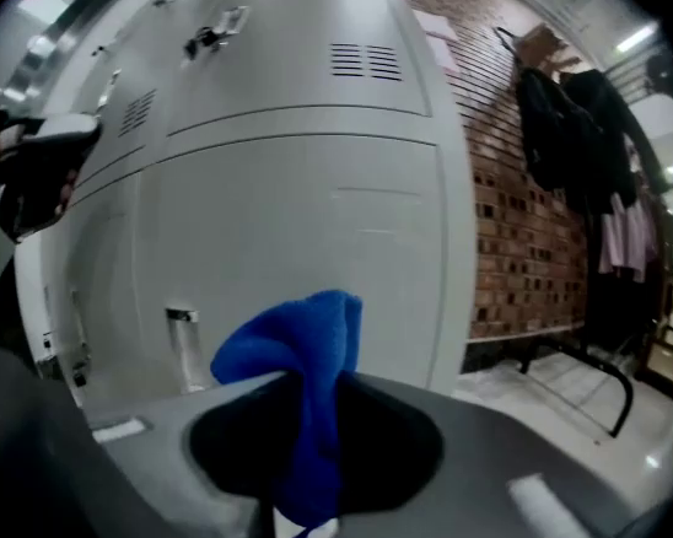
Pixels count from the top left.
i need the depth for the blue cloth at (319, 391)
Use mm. About 93 millimetres.
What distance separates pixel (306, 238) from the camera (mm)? About 136 millimetres.
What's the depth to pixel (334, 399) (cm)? About 9.2 centimetres.
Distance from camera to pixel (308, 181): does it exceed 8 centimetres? Yep.
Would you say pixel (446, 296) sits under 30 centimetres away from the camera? Yep.
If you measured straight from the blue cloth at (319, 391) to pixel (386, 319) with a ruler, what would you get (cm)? About 7.3 centimetres.
